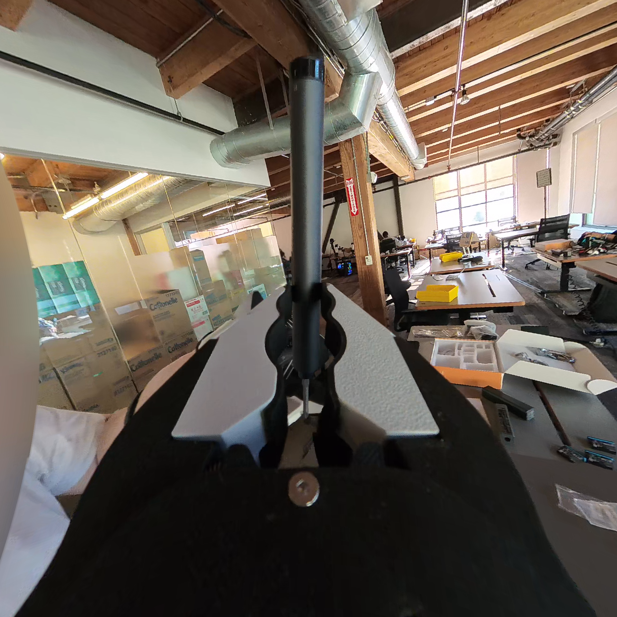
How far back from the lens is the surface at (203, 161)? I need it in m. Return JSON.
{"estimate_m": 2.92}
Could you tell me how far apart the surface at (182, 196) and the surface at (371, 400) really are? I need it in m. Return JSON.
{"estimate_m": 3.21}
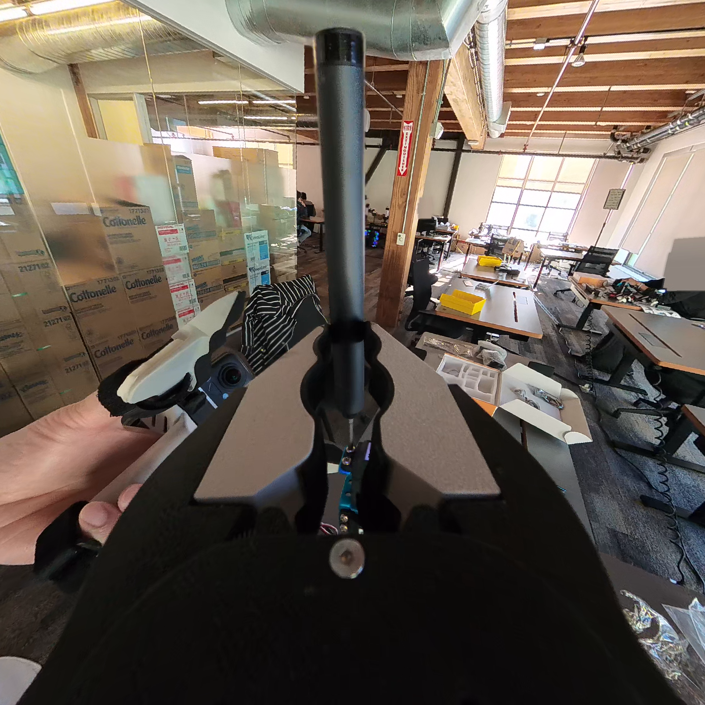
How far back from the lens is the surface at (130, 294)? I need it in m. Return JSON.
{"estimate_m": 2.26}
Could you tell me how far apart the surface at (679, 84) and the surface at (589, 486) really are? I need it in m. Return JSON.
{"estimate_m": 5.76}
